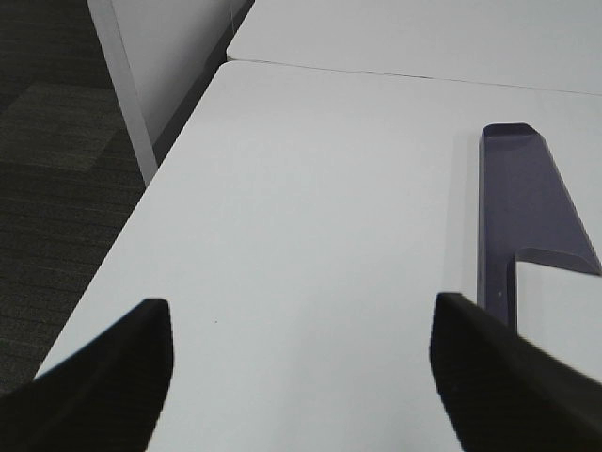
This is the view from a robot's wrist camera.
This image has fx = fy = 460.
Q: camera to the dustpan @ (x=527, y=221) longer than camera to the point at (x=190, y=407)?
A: yes
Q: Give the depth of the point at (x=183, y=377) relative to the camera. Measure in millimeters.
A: 374
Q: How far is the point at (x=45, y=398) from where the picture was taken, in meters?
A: 0.071
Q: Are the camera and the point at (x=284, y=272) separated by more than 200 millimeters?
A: yes
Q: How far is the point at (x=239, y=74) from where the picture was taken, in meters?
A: 0.663
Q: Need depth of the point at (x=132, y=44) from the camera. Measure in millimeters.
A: 529
